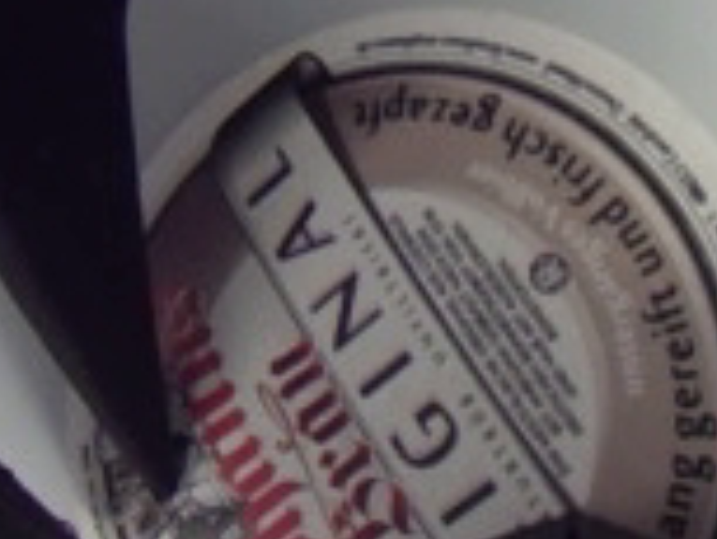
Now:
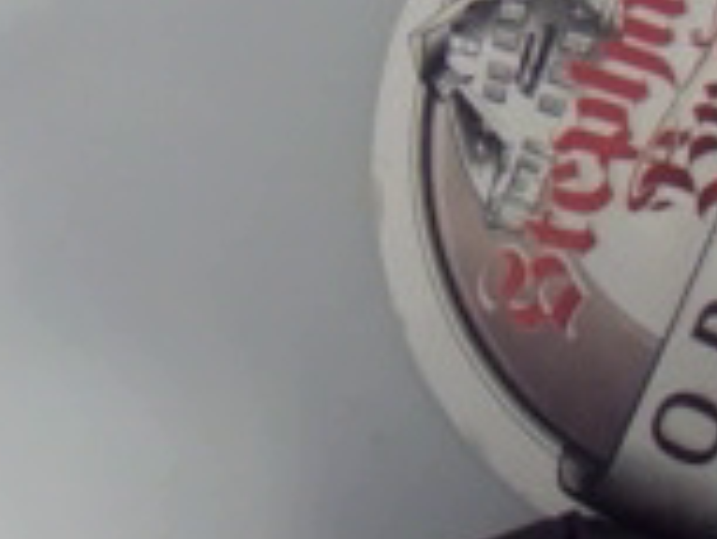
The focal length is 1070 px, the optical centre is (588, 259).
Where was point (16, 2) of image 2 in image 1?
out of view
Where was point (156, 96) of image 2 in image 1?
out of view
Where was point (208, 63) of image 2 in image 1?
out of view
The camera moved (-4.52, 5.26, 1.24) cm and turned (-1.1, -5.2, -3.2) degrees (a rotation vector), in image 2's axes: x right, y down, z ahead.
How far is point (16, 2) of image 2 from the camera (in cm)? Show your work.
Match in image 1: out of view, so can't triangulate
Depth ≈ 17.1 cm
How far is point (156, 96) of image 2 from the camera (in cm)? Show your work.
Match in image 1: out of view, so can't triangulate
Depth ≈ 15.4 cm
